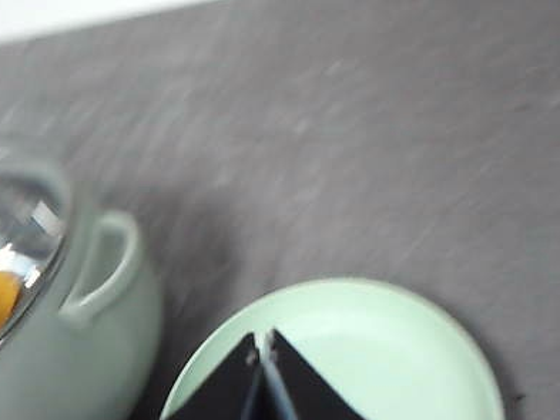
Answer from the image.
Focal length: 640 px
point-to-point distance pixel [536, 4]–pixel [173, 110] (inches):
13.9
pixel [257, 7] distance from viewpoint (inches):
29.6
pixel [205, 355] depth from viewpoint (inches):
16.3
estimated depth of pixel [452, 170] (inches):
19.0
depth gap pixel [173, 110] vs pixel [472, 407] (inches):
12.3
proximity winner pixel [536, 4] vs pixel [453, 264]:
pixel [453, 264]
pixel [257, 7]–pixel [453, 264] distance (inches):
17.5
